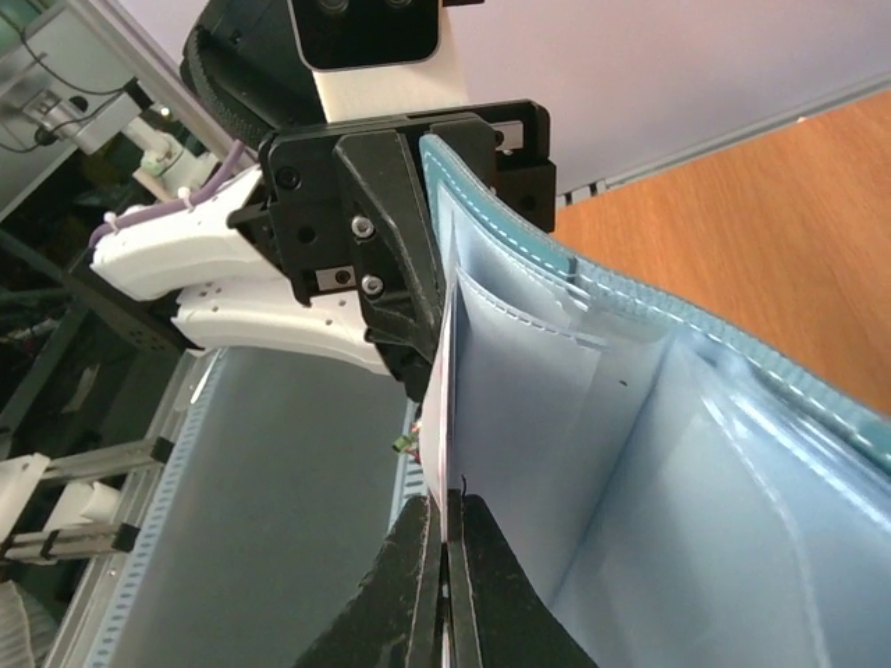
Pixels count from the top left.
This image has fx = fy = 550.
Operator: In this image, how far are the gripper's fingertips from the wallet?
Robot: 1.4 inches
